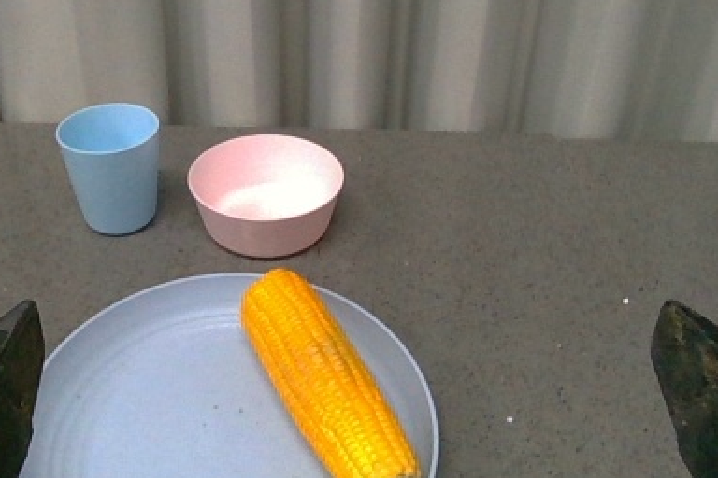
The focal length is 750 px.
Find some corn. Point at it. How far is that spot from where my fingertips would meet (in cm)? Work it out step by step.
Where the fingertips would meet: at (330, 320), depth: about 10.0 cm
Corn: at (328, 387), depth: about 38.9 cm
Ahead = object depth - fingertip depth = 38.9 - 10.0 = 28.9 cm
Right of the fingertips: about 2.1 cm
Down from the fingertips: about 10.0 cm
Total distance = sqrt(ahead^2 + right^2 + down^2) = sqrt(28.9^2 + 2.1^2 + 10.0^2) = 30.7 cm
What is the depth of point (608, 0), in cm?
65.4
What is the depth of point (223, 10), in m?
0.69
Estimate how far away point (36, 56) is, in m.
0.71
